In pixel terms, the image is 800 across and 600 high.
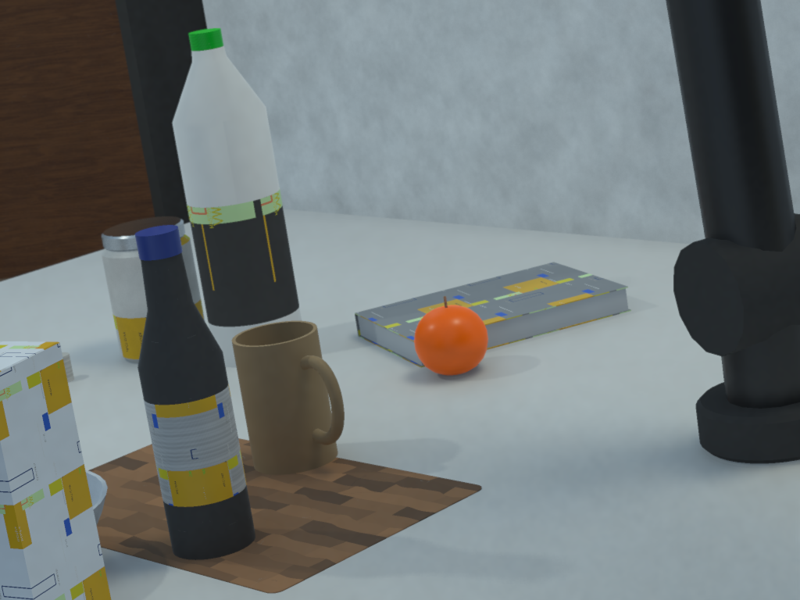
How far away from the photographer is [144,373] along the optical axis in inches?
53.52

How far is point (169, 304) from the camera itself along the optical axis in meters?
1.350

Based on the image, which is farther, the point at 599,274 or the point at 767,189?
the point at 599,274

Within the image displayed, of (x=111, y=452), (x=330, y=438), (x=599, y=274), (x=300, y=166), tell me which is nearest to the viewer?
(x=330, y=438)

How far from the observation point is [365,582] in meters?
1.300

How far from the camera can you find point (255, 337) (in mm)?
1565

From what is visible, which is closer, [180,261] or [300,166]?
[180,261]

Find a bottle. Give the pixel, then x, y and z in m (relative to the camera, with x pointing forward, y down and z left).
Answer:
(233, 197), at (1.807, -0.094, 0.153)

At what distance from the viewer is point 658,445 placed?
4.826ft

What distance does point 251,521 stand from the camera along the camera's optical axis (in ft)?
4.596

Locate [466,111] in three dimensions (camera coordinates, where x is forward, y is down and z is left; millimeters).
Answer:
(2247, -215, -75)

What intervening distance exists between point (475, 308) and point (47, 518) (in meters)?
0.700

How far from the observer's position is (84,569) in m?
1.242

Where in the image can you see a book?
[501,307]

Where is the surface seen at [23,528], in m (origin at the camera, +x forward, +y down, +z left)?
(1.191, 0.138, 0.228)

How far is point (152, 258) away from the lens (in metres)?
1.343

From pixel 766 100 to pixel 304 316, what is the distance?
737mm

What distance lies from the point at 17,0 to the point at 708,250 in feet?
13.379

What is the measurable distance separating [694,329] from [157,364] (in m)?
0.386
